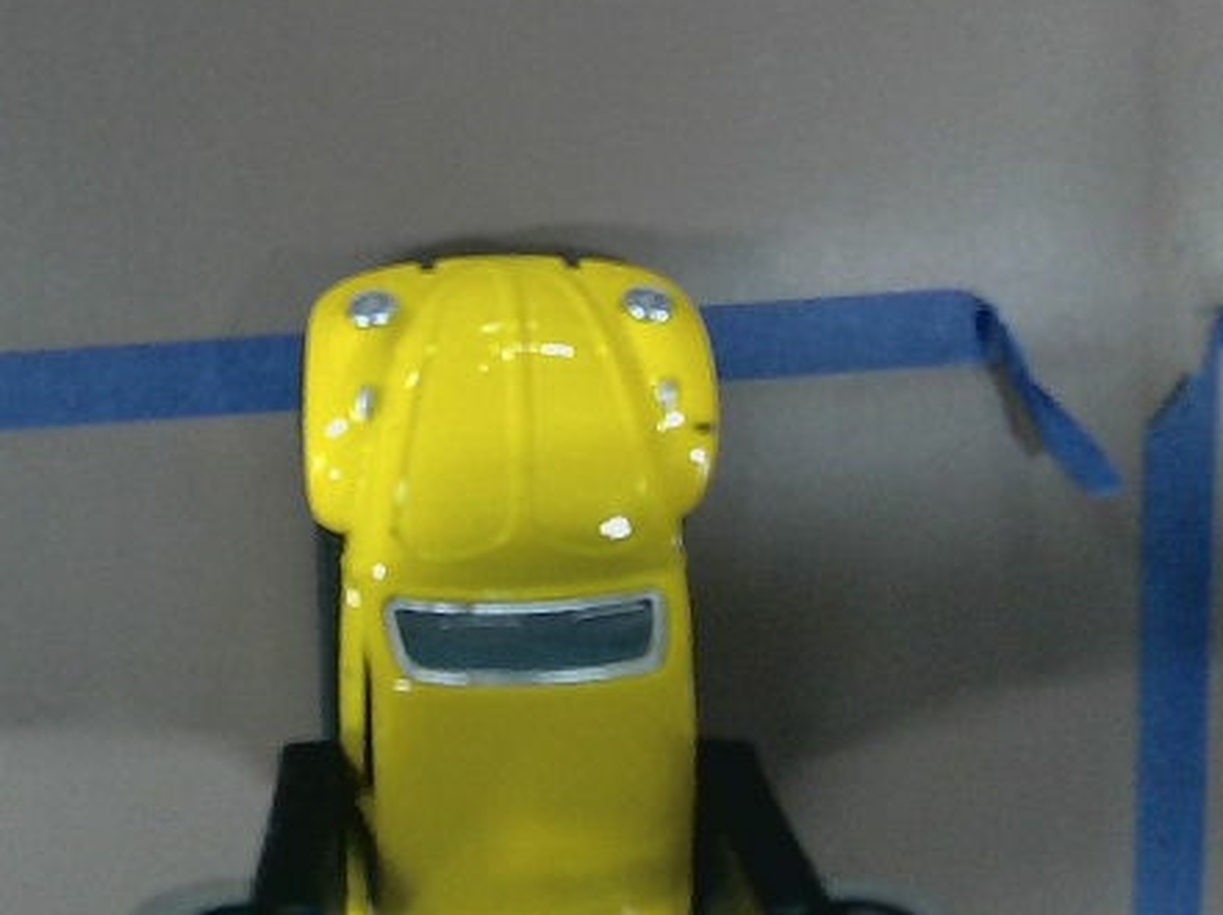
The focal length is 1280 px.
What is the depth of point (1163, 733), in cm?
18.2
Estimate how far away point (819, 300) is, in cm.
17.1
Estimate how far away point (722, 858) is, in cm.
13.6
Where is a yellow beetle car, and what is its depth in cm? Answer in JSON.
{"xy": [511, 408], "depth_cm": 14.5}
